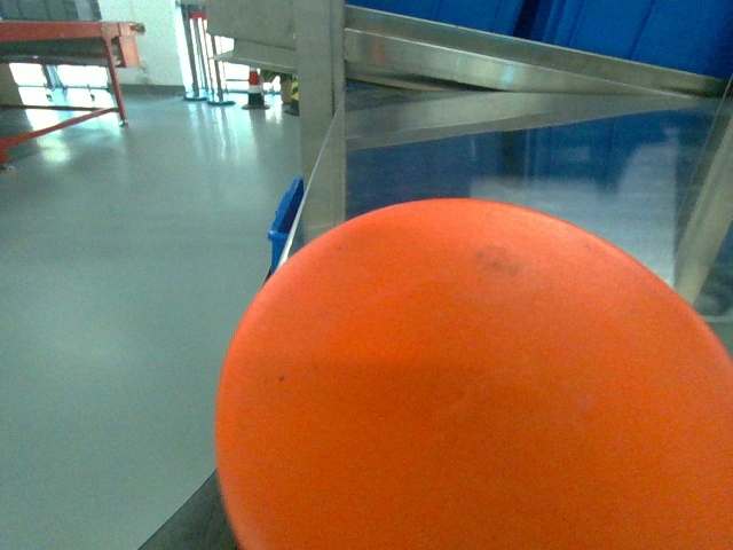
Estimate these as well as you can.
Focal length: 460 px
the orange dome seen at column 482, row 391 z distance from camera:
2.4 inches
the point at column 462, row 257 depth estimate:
2.9 inches
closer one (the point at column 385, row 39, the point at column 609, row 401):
the point at column 609, row 401
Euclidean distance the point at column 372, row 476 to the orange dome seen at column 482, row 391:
0.7 inches
